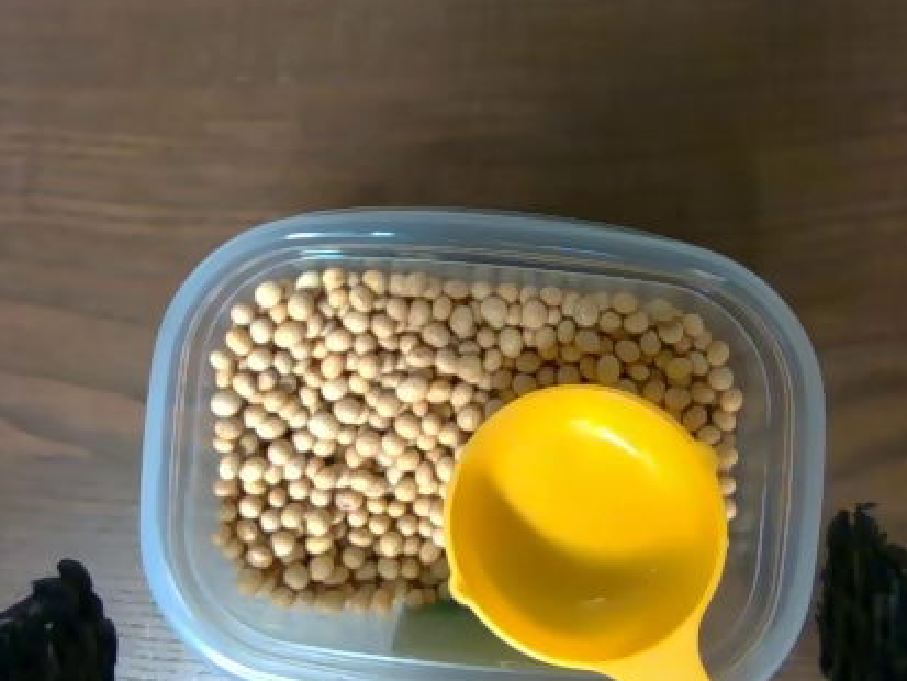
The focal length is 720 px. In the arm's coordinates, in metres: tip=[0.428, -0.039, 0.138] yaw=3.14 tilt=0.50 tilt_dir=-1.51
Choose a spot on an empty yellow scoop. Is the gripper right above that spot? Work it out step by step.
Empty yellow scoop: pixel (591, 519)
Spot straight below the gripper: (453, 529)
Gap right in the picture ~ 0.033 m
Gap up in the picture ~ 0.002 m
Picture right, in the arm's axes = (cos(yaw), sin(yaw)) = (cos(3.14), sin(3.14)) = (-1.000, 0.002)
Picture up, in the arm's axes = (-sin(yaw), cos(yaw)) = (-0.002, -1.000)
Move = gap right * picture right + gap up * picture up = 0.033 * (-1.000, 0.002) + 0.002 * (-0.002, -1.000) = (-0.033, -0.002) m
Goal = tip + move = (0.428, -0.039) + (-0.033, -0.002) = (0.395, -0.041) m
Distance to move = sqrt((-0.033)**2 + (-0.002)**2) = 0.033 m
Lined up (within 0.02 m)? 0.033 >= 0.02, so no
